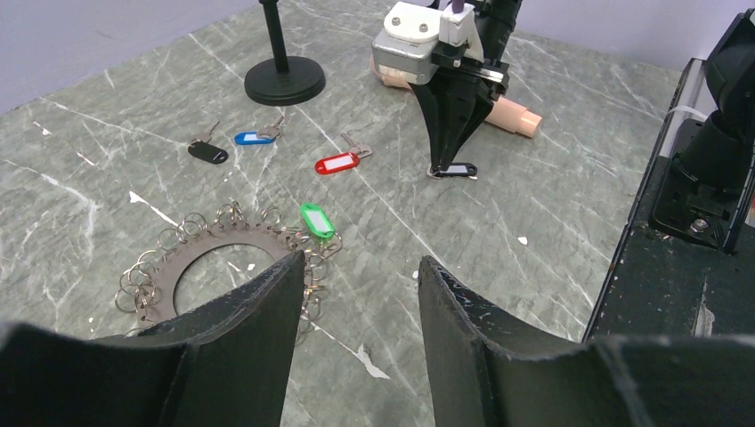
Input: Someone meant to say 'the right one' of the red-tagged key at [339, 164] and the black-tagged key at [453, 169], as the camera sees them, but said 'the left one' by mistake. Which did they intend, the black-tagged key at [453, 169] or the red-tagged key at [339, 164]?
Output: the black-tagged key
Input: Suppose something hits the black-tagged key at [453, 169] on the side next to the red-tagged key at [339, 164]. Does the black-tagged key at [453, 169] move left or right in the image?
Output: right
